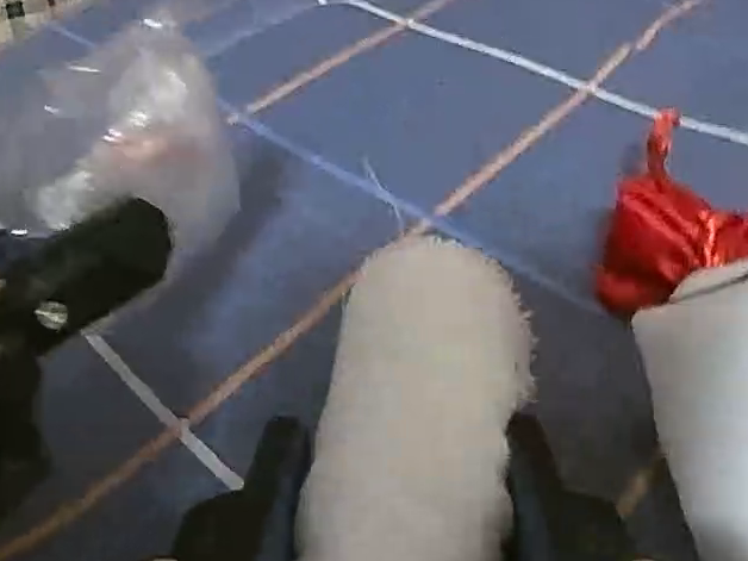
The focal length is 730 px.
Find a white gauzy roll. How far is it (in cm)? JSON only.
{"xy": [403, 517], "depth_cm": 9.4}
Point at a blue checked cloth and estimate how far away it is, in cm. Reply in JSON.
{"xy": [410, 43], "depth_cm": 28.9}
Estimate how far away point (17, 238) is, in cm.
13.2
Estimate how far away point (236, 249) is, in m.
0.203
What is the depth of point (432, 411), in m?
0.105
